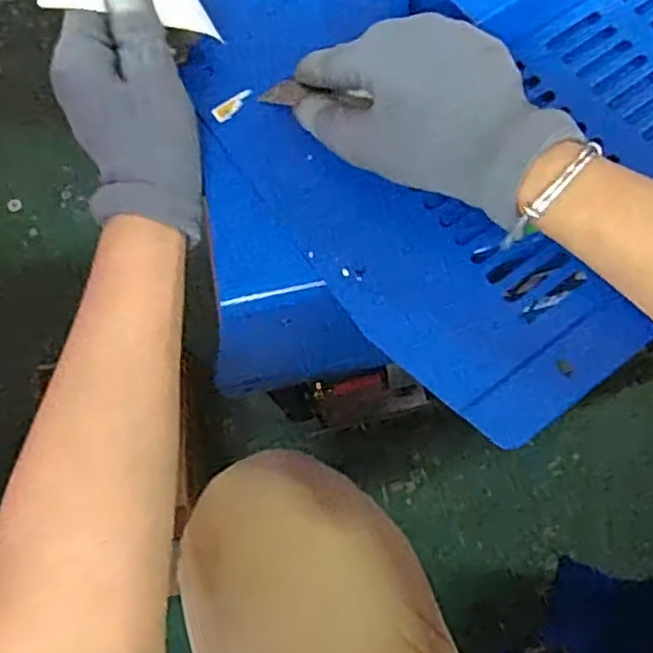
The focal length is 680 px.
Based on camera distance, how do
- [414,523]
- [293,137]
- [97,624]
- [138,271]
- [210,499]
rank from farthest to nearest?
[414,523]
[210,499]
[293,137]
[138,271]
[97,624]

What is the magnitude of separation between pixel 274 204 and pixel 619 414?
599 millimetres

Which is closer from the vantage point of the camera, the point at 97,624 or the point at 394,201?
the point at 97,624

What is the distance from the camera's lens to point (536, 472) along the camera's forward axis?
79.4cm

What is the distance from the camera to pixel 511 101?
295 millimetres

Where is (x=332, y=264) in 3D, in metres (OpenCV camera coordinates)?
(0.004, -0.033, 0.348)

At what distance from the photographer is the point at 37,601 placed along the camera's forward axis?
0.270 metres

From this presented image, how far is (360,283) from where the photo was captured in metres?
0.343

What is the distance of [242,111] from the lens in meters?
0.378

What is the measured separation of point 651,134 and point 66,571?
0.343 m

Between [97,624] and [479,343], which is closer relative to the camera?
[97,624]

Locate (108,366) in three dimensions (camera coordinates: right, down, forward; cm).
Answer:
(-9.3, 1.5, 30.6)

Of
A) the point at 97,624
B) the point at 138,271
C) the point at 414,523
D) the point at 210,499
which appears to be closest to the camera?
the point at 97,624

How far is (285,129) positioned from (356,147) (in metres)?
0.069

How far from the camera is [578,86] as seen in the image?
36.2 centimetres

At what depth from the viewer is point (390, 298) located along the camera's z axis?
34.3 cm

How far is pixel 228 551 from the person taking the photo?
392mm

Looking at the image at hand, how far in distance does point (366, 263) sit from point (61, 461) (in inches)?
6.37

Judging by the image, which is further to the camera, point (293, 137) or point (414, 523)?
point (414, 523)

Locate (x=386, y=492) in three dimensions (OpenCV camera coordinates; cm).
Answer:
(7.1, 18.5, 79.4)

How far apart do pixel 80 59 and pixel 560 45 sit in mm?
262

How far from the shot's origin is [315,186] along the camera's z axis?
360mm

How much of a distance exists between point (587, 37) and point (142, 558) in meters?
0.353
